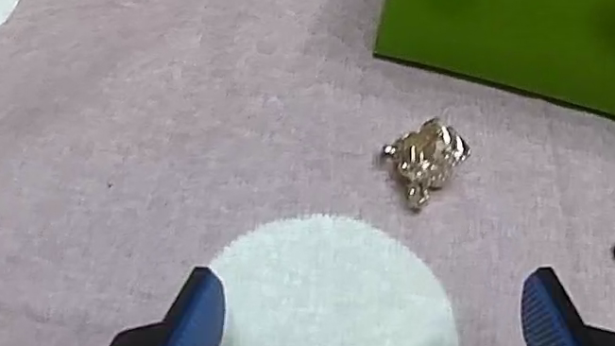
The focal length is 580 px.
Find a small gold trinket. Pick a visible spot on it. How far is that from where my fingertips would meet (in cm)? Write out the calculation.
Where the fingertips would meet: at (369, 278), depth ≈ 13.1 cm
Small gold trinket: at (425, 160), depth ≈ 16.8 cm
Ahead = object depth − fingertip depth = 16.8 − 13.1 = 3.7 cm
Right of the fingertips ≈ 1.6 cm
Down from the fingertips ≈ -2.5 cm
Straight-line distance = √(ahead² + right² + down²) = √(3.7² + 1.6² + (-2.5)²) = 4.7 cm
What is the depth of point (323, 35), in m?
0.209
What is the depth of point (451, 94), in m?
0.202
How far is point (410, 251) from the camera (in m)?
0.163
